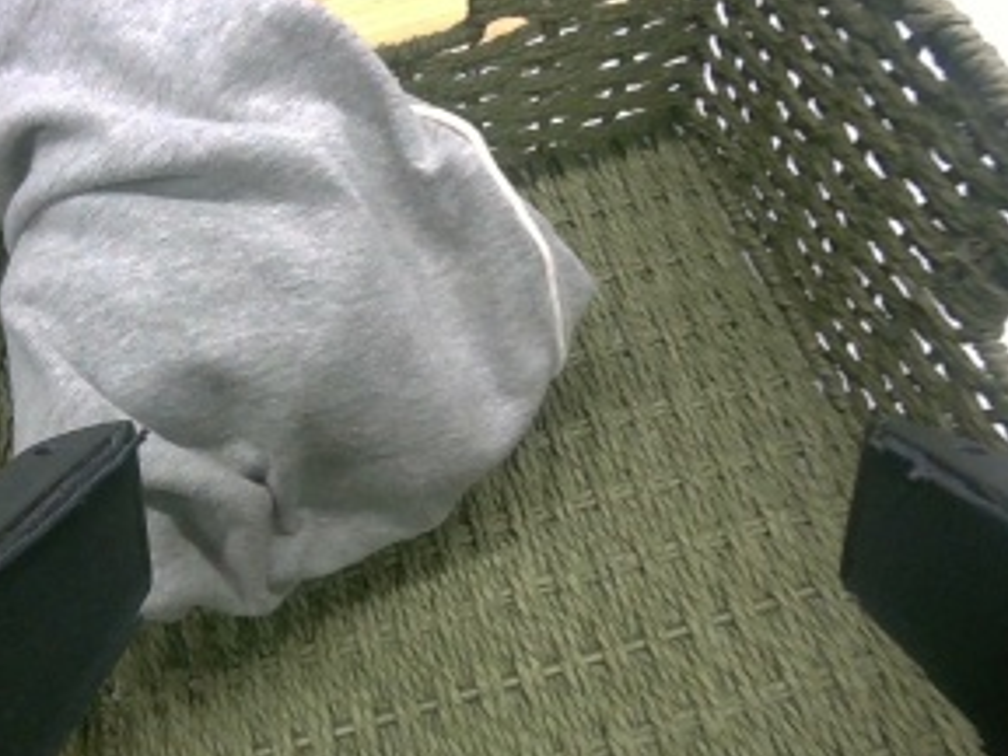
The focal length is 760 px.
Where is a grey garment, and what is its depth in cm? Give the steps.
Pixel: (292, 288)
Opposite edges: (15, 394), (400, 91)
Size in the image = √((400 − 15)² + (394 − 91)²) = 490 px
True size ≈ 10.9 cm
Depth = focal length × true size ÷ size in the image = 760 × 10.9 ÷ 490 = 16.9 cm
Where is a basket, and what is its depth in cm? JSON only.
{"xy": [810, 180], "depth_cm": 23.0}
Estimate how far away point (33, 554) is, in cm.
6.9
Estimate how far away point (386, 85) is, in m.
0.17
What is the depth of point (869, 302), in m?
0.22
